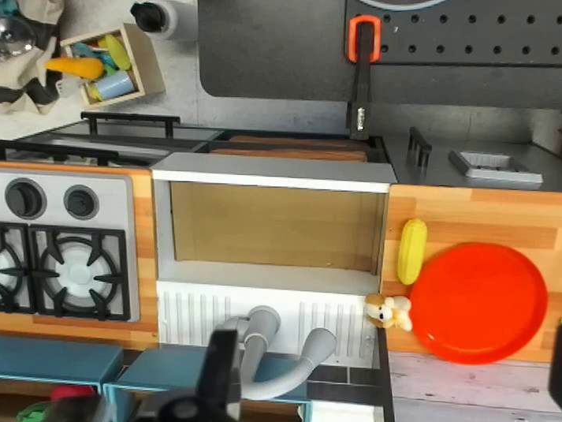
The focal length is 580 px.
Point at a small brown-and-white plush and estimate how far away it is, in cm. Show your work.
Location: (385, 308)
Edge pixels: (364, 309), (408, 314)
Size in pixels = √((408 - 364)² + (314 - 309)²) = 44 px
Real size ≈ 6.3 cm
Depth = focal length × real size / size in pixels = 580 × 6.3 / 44 = 83.0 cm
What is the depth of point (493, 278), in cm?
77.8
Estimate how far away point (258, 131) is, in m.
1.416
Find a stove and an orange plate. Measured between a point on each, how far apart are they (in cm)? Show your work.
Stove: at (35, 227), depth ≈ 85.4 cm
Orange plate: at (480, 296), depth ≈ 78.9 cm
Gap across the image ≈ 64.4 cm
Depth gap = 85.4 - 78.9 = 6.5 cm
Distance = √(gap across the image² + depth gap²) = √(64.4² + 6.5²) = 64.7 cm
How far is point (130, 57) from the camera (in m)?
1.274
